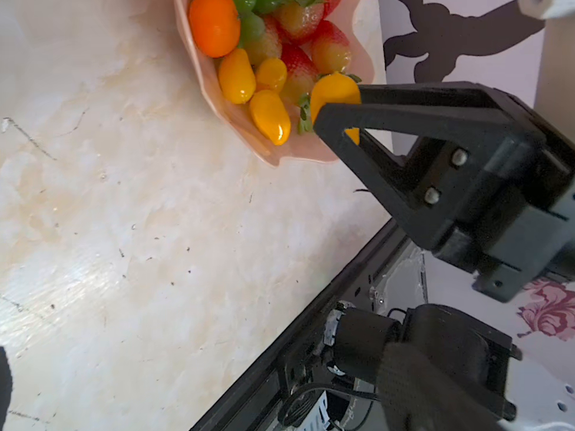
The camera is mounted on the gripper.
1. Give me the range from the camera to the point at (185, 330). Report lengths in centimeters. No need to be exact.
~30 cm
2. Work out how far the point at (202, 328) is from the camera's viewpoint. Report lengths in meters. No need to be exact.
~0.32 m
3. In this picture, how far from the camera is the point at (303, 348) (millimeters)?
~424 mm
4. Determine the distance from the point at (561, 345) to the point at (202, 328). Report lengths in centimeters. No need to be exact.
~60 cm
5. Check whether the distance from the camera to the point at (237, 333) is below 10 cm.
no
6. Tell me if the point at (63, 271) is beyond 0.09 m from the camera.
yes
